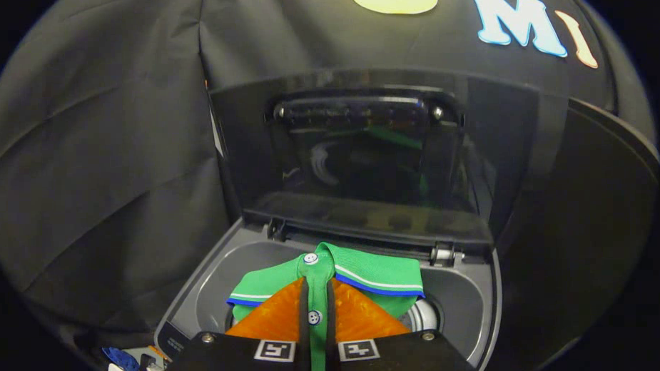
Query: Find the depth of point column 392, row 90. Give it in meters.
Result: 0.187 meters
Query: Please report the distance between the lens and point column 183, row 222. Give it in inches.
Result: 23.1 inches
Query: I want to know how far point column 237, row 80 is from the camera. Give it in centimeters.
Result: 57.5 centimeters
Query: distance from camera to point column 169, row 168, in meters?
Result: 0.536 meters
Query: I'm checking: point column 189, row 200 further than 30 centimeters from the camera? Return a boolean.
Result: true
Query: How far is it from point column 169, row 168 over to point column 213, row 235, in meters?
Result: 0.281 meters
